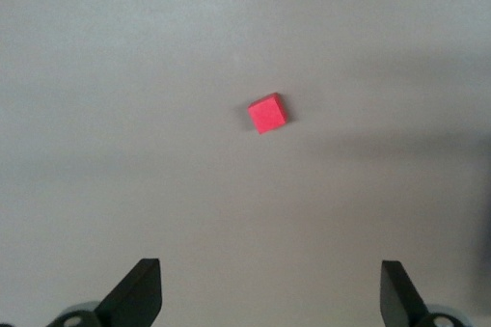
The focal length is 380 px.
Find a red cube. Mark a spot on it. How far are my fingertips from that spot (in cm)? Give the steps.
Where the fingertips would meet: at (271, 284), depth ≈ 16.4 cm
Red cube: at (268, 112), depth ≈ 43.4 cm
Ahead = object depth - fingertip depth = 43.4 - 16.4 = 27.0 cm
Right of the fingertips ≈ -2.0 cm
Down from the fingertips ≈ -9.8 cm
Distance = sqrt(ahead^2 + right^2 + down^2) = sqrt(27.0^2 + (-2.0)^2 + (-9.8)^2) = 28.8 cm
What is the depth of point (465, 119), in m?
0.458
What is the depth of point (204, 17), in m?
0.441
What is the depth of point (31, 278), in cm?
55.6
